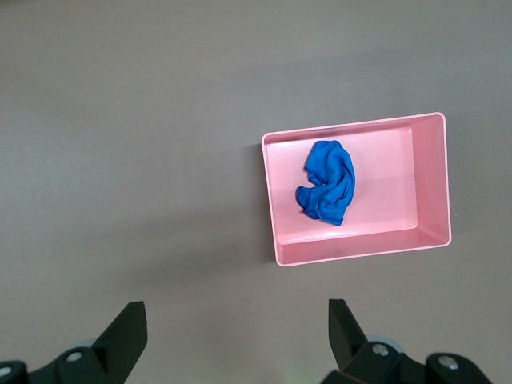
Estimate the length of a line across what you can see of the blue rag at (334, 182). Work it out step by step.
Physical size ~ 9.7 cm
Opposite edges: (307, 173), (354, 189)
Size in the image = sqrt((354 - 307)**2 + (189 - 173)**2) = 50 px
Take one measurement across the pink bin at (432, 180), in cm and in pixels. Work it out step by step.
Physical size ~ 33.4 cm
Opposite edges: (269, 200), (447, 179)
Size in the image = sqrt((447 - 269)**2 + (200 - 179)**2) = 179 px
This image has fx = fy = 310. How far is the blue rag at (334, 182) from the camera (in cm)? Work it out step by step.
Depth = focal length * physical size / size in the image = 310 * 9.7 / 50 = 60.1 cm
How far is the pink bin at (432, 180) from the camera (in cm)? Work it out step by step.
Depth = focal length * physical size / size in the image = 310 * 33.4 / 179 = 57.8 cm
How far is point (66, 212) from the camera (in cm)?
64.2
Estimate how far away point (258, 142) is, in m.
0.626
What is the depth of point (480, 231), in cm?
64.9
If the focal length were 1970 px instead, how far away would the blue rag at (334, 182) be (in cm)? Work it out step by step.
Depth = focal length * physical size / size in the image = 1970 * 9.7 / 50 = 382.2 cm
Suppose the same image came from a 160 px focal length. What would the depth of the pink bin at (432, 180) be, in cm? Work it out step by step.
Depth = focal length * physical size / size in the image = 160 * 33.4 / 179 = 29.9 cm
